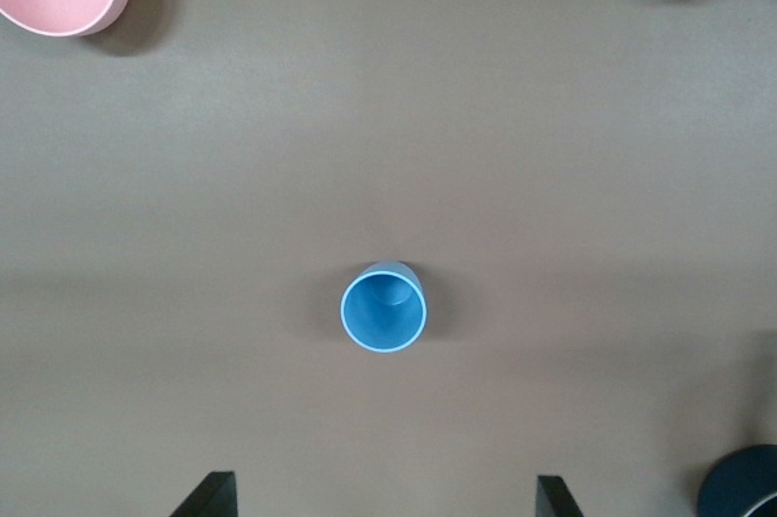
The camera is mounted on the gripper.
To center on the sky-blue cup near column 385, row 307, the arm must translate left.
Seen from the camera, the sky-blue cup near column 385, row 307 lies at a depth of 0.57 metres.
